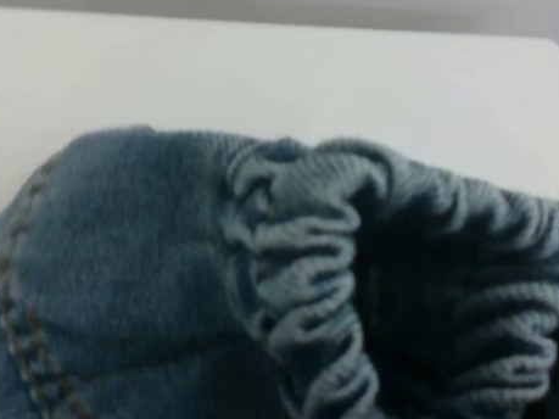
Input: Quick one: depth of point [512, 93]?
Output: 72.0 cm
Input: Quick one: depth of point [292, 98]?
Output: 55.0 cm
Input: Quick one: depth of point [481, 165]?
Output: 63.6 cm
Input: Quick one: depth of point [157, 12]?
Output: 61.2 cm
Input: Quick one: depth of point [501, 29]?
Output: 88.5 cm
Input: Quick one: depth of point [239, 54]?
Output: 54.3 cm
